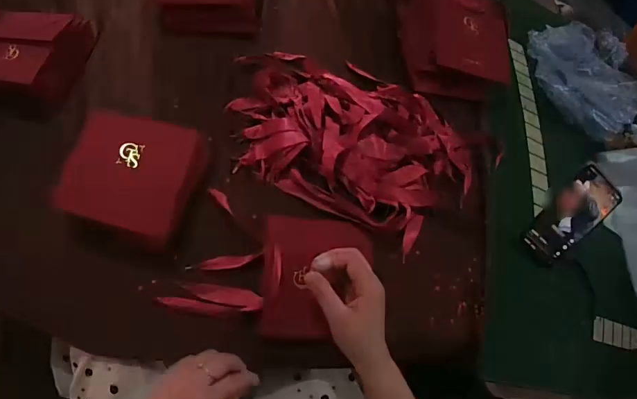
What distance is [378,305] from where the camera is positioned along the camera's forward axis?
44.6 cm

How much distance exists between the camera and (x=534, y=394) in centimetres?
49.2

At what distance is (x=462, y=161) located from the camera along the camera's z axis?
1.995ft

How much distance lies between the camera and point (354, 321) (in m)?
0.43

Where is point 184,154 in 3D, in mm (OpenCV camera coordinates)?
(-155, -53, 479)

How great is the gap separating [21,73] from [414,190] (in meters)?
0.56

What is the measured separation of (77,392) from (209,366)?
24.0 cm

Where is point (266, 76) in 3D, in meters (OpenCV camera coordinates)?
(-0.069, -0.178, 0.596)

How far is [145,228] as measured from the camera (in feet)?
1.47

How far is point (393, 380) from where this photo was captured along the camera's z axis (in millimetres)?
430

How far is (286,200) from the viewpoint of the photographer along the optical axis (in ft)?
1.72

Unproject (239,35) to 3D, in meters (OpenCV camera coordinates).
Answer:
(-0.111, -0.257, 0.624)

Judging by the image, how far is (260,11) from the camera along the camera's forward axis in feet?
2.24

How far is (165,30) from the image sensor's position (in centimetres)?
60.8
